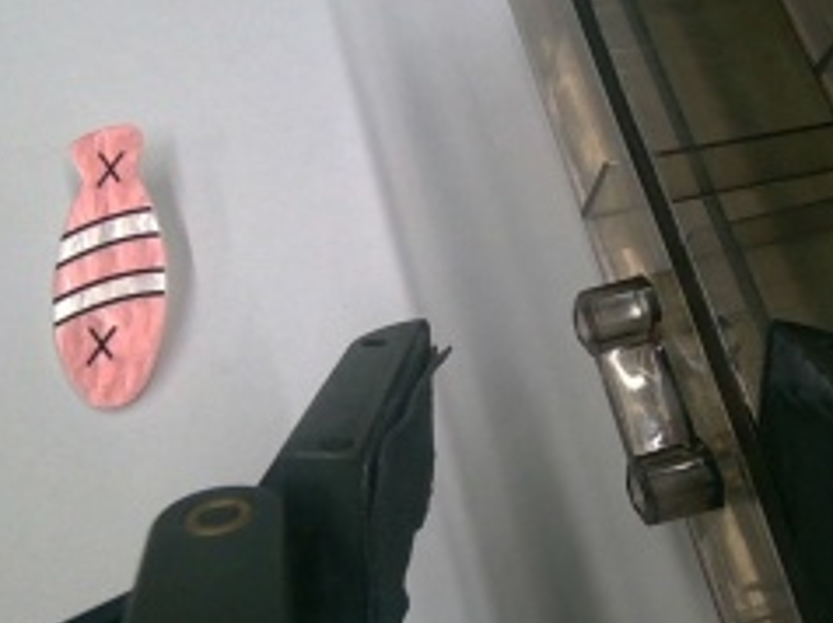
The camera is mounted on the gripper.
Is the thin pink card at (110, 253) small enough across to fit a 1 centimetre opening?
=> No
